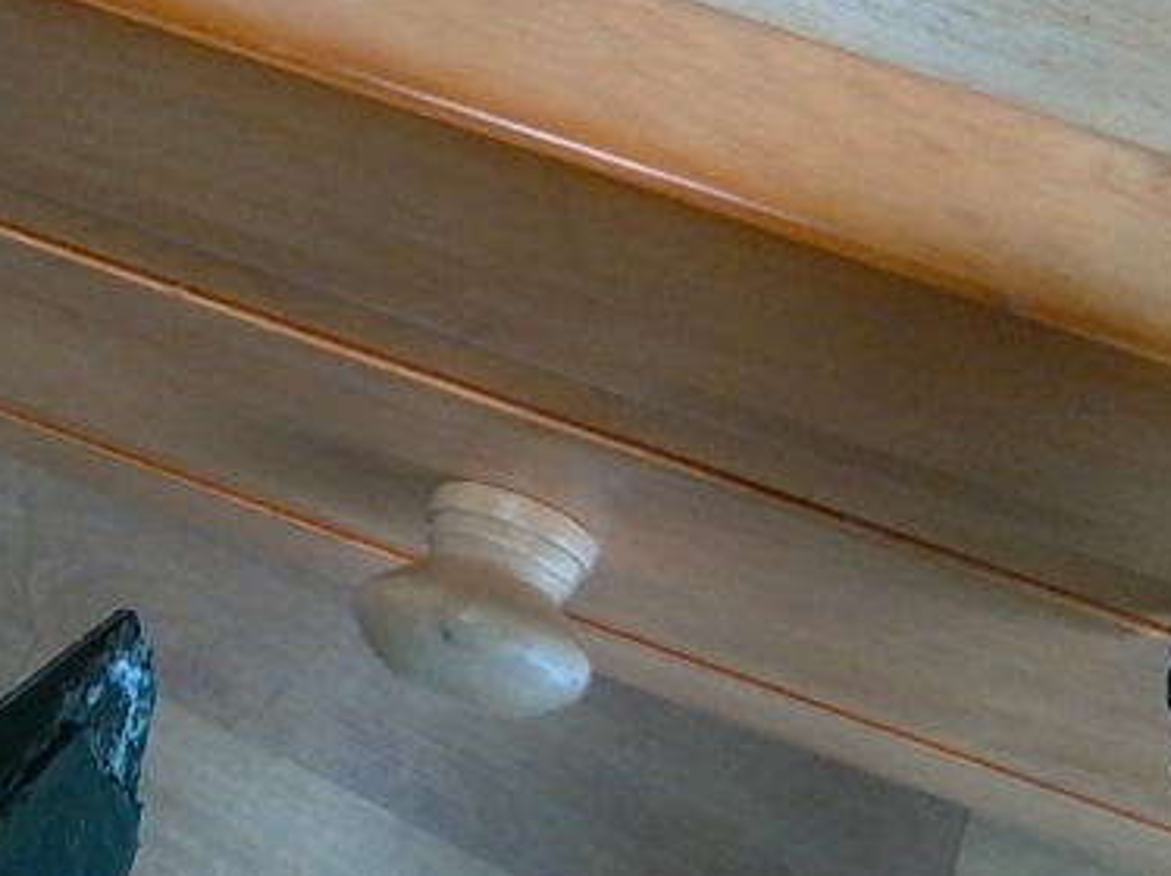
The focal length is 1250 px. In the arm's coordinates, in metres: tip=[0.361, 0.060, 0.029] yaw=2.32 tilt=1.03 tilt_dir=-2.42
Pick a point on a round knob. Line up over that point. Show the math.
Round knob: at (477, 602)
Spot straight below the gripper: (626, 666)
Offset right in the image ≈ -0.013 m
Offset up in the image ≈ 0.004 m
Image right, in the arm's axes = (cos(yaw), sin(yaw)) = (cos(2.32), sin(2.32)) = (-0.681, 0.732)
Image up, in the arm's axes = (-sin(yaw), cos(yaw)) = (-0.732, -0.681)
Move = offset right × image right + offset up × image up = -0.013 × (-0.681, 0.732) + 0.004 × (-0.732, -0.681) = (0.006, -0.012) m
Target = tip + move = (0.361, 0.060) + (0.006, -0.012) = (0.367, 0.048) m
Distance to move = √(0.006² + (-0.012)²) = 0.013 m
Lined up before moving (within 0.02 m)? 0.013 < 0.02, so yes
